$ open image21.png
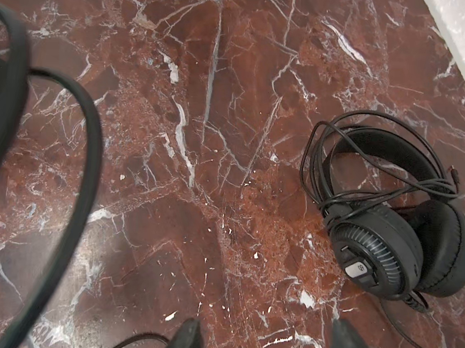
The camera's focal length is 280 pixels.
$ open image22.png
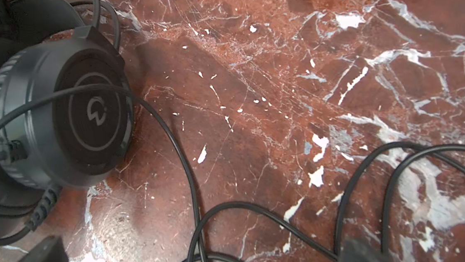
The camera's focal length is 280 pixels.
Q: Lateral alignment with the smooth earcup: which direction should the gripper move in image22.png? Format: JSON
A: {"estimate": "left"}
